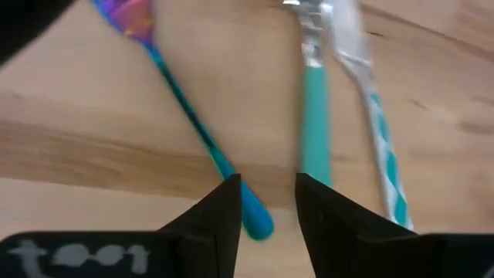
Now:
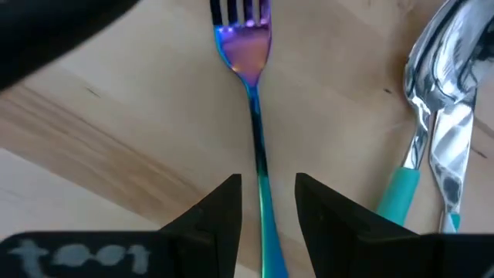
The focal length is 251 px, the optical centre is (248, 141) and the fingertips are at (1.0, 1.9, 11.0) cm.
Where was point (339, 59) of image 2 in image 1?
out of view
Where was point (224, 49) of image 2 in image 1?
[112, 18]
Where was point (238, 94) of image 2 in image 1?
[144, 61]
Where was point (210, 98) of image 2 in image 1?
[120, 68]
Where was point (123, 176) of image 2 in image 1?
[79, 161]
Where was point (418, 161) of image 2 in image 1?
[322, 57]
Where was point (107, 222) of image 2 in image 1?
[82, 204]
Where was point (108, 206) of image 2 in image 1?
[78, 190]
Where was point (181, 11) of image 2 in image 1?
out of view
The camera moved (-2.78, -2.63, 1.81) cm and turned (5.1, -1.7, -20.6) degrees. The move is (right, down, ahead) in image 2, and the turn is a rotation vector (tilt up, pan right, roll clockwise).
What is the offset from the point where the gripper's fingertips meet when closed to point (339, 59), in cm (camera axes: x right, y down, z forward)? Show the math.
Match in image 1: out of view, so can't triangulate
Estimated depth ≈ 11.0 cm
Right of the camera = (x − centre x) × depth ÷ focal length = (339 − 248) × 11.0 ÷ 251 = 4.0 cm
Down from the camera = (y − centre y) × depth ÷ focal length = (59 − 141) × 11.0 ÷ 251 = -3.6 cm
From the fingertips = (right, down, depth) − fingertips = (4.0, -3.6, 11.0) − (1.0, 1.9, 11.0) = (3.0, -5.5, 0.0) cm
If I closed now, would that point be between the fingertips? no
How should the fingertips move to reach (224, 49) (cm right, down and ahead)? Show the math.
Match in image 1: (112, 18)
Lens distortion: small
Without the rotation = (112, 18) rotated by (-5.1, 1.7, 20.6) degrees = (172, 10)
Disparity in x = 172 − 224 = -52 px
Pixels from centre = 172 − 248 = -76 px
Depth = (focal length × move right − pixels from centre × move ahead) ÷ disparity = (251 × (-2.78) − (-76) × 1.81) ÷ (-52) = (-697.78 − (-137.56)) ÷ (-52) = -560.22 ÷ (-52) = 10.8 cm
Right of the camera = (x − centre x) × depth ÷ focal length = (224 − 248) × 10.8 ÷ 251 = -1.0 cm
Down from the camera = (y − centre y) × depth ÷ focal length = (49 − 141) × 10.8 ÷ 251 = -4.0 cm
From the fingertips = (right, down, depth) − fingertips = (-1.0, -4.0, 10.8) − (1.0, 1.9, 11.0) = (-2.0, -5.9, -0.2) cm
If I closed now, would that point be between the fingertips? no
